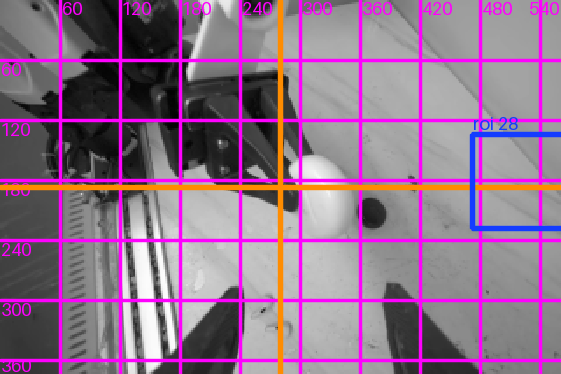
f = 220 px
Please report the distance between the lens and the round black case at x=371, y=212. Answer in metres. 0.378 meters
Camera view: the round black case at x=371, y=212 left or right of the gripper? right
